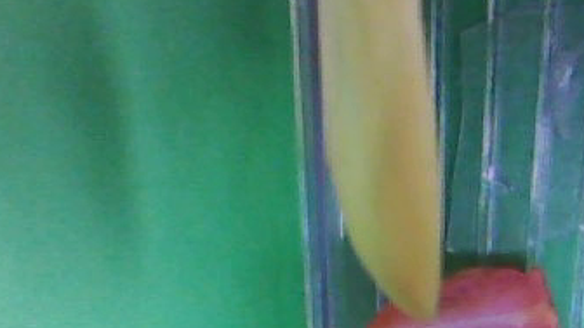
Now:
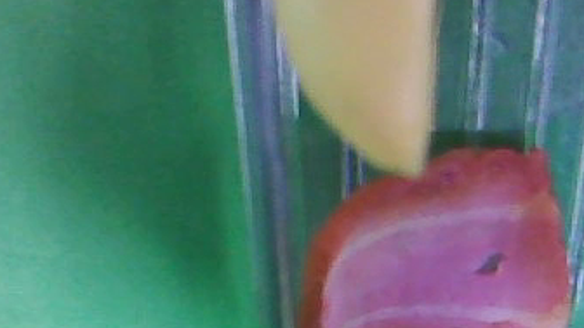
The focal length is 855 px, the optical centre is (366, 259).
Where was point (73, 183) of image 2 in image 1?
[164, 293]
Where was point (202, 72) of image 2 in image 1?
[269, 208]
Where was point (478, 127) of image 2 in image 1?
[488, 250]
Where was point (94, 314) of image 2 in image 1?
out of view
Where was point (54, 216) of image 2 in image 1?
[147, 319]
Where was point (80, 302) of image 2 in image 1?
out of view
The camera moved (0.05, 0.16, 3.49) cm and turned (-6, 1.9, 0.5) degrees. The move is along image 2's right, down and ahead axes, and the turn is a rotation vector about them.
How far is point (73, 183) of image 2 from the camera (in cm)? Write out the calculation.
In image 1: (164, 293)
Lens distortion: small
Without the rotation = (164, 293) rotated by (6, -1.9, -0.5) degrees = (133, 205)
Parallax in x = 133 - 73 = 60 px
Pixels from centre = 133 - 366 = -233 px
Depth = (focal length × move right - pixels from centre × move ahead) / parallax = (855 × 0.05 - (-233) × 3.49) / 60 = (42.75 - (-813.17)) / 60 = 855.92 / 60 = 14.3 cm
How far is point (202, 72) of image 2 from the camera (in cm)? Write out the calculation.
In image 1: (269, 208)
Lens distortion: small
Without the rotation = (269, 208) rotated by (6, -1.9, -0.5) degrees = (238, 118)
Parallax in y = 118 - 72 = 46 px
Pixels from centre = 118 - 259 = -141 px
Depth = (focal length × move down - pixels from centre × move ahead) / parallax = (855 × 0.16 - (-141) × 3.49) / 46 = (136.8 - (-492.09)) / 46 = 628.89 / 46 = 13.7 cm
